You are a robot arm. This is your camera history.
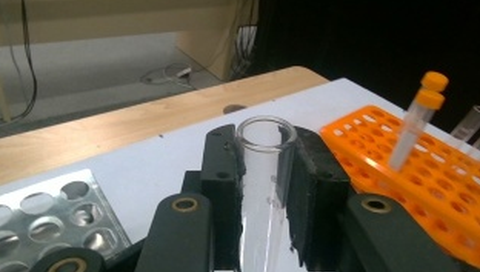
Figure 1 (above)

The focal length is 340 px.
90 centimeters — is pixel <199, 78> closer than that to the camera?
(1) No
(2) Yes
1
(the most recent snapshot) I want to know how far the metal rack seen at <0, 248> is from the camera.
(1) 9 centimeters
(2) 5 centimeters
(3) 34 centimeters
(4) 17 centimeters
4
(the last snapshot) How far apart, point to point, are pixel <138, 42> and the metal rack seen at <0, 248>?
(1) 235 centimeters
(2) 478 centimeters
1
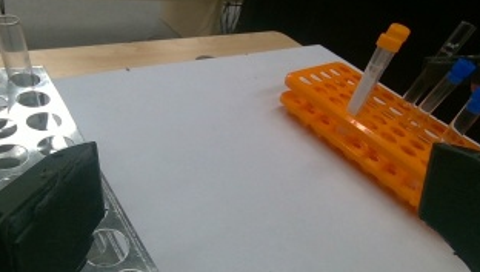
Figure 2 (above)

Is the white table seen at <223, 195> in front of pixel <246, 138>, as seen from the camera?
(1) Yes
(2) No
1
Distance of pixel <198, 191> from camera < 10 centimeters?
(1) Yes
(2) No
2
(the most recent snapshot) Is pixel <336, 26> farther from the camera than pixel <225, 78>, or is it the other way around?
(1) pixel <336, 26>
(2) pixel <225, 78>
1
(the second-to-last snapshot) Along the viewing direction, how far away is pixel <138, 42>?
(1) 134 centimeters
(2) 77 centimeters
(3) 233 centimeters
3
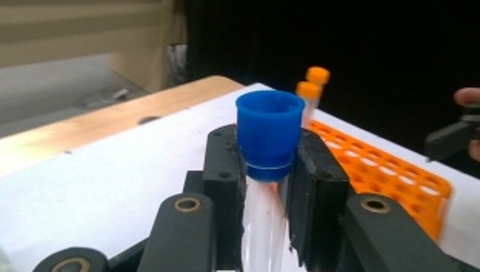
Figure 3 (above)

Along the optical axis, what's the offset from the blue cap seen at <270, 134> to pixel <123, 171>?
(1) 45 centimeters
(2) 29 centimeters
2
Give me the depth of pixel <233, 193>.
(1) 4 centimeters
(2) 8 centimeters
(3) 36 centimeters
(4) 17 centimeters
2
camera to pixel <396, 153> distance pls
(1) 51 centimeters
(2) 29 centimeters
1
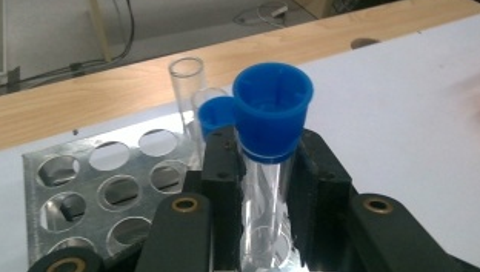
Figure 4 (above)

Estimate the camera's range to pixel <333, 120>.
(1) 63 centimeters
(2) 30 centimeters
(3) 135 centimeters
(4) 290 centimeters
2
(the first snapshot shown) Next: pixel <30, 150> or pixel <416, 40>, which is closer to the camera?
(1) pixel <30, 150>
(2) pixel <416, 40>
1
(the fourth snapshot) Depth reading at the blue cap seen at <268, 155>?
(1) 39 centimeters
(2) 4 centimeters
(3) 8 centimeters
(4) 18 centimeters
3
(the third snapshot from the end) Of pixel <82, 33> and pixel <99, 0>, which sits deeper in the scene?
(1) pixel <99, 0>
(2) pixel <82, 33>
1
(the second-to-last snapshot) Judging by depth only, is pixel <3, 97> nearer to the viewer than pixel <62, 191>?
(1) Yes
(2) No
2
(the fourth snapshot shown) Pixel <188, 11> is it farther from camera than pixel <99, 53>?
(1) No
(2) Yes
2
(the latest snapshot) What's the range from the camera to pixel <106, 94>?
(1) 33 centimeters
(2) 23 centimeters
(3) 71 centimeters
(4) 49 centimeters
1
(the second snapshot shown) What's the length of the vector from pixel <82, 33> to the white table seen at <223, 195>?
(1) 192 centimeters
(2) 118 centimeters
1
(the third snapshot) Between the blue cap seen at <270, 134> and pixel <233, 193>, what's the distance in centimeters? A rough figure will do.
2 centimeters.
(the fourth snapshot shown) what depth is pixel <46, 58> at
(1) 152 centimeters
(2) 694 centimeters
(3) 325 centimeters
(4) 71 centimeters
1
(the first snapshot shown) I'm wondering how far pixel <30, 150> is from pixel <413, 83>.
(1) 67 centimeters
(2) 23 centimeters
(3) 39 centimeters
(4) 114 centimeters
4
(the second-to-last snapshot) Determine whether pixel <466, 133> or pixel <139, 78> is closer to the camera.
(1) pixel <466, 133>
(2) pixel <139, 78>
1
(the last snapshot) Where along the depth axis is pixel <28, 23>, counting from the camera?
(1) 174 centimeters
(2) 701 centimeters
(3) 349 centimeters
1
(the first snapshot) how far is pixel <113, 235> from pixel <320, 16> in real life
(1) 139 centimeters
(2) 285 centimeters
1
